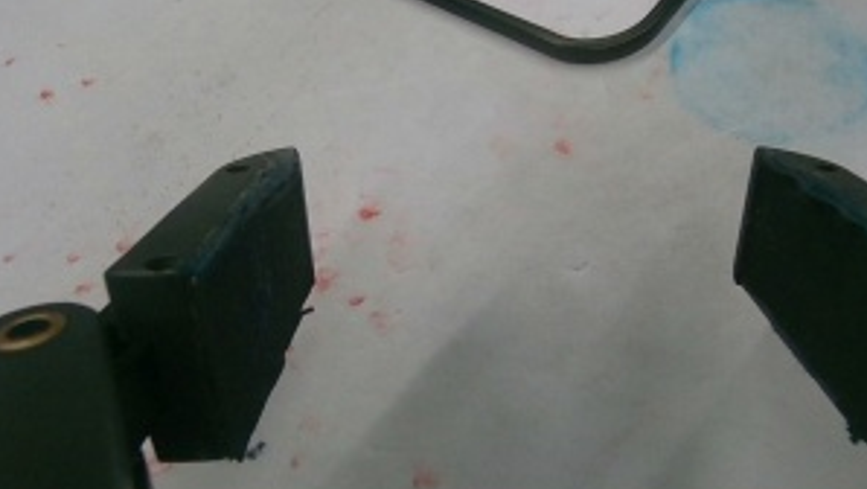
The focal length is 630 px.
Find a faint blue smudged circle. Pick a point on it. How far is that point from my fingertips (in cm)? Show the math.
Where the fingertips would meet: at (519, 202), depth ≈ 10.8 cm
Faint blue smudged circle: at (775, 77), depth ≈ 14.2 cm
Forward = object depth − fingertip depth = 14.2 − 10.8 = 3.4 cm
Right of the fingertips ≈ 5.9 cm
Down from the fingertips ≈ -3.0 cm
Straight-line distance = √(forward² + right² + down²) = √(3.4² + 5.9² + (-3.0)²) = 7.4 cm
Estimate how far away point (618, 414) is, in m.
0.111
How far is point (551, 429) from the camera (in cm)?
11.2
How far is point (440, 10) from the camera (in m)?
0.169
